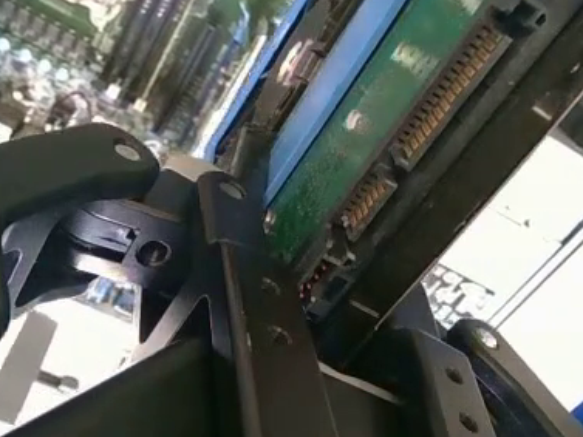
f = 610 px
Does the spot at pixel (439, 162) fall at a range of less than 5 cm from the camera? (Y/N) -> N
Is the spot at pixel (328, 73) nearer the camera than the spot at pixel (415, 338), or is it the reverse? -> The spot at pixel (415, 338)
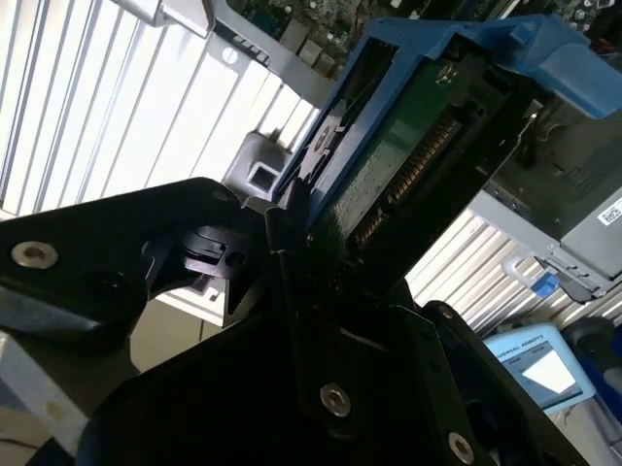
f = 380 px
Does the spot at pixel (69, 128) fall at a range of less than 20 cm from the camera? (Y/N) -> N
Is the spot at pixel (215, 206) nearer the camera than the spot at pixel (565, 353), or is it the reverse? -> The spot at pixel (215, 206)
